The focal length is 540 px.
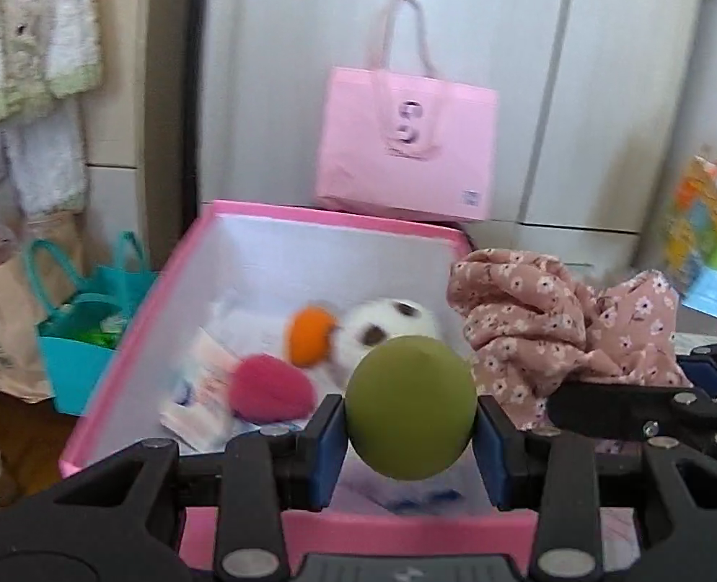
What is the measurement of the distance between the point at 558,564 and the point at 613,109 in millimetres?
1211

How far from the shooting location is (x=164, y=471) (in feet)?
0.294

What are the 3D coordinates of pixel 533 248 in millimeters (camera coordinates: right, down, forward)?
(409, -100, 1218)

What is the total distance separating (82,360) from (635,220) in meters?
1.263

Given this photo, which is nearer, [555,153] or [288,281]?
[288,281]

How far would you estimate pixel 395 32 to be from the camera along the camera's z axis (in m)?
0.946

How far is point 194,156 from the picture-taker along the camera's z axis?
1096 millimetres

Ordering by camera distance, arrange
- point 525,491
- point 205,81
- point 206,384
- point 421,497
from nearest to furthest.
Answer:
point 525,491 < point 421,497 < point 206,384 < point 205,81

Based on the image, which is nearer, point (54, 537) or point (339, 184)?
point (54, 537)

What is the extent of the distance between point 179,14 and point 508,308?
3.993 ft

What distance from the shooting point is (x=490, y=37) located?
96.0 centimetres

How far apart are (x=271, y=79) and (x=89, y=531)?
1.017 metres

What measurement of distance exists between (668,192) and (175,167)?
120.9 cm

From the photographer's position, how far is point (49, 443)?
1.073 m

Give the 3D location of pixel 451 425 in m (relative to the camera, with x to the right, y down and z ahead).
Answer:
(0.023, 0.034, 0.132)

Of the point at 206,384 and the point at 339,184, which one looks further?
the point at 339,184

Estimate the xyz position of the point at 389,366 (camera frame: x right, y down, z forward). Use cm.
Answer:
(0.8, 1.9, 13.5)

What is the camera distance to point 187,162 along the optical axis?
3.635 feet

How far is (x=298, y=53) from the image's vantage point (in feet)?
3.123

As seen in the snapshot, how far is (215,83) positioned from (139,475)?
3.310ft

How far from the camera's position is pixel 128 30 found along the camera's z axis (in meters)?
0.983

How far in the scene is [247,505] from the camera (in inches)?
3.11

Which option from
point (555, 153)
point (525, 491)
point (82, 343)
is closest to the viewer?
point (525, 491)
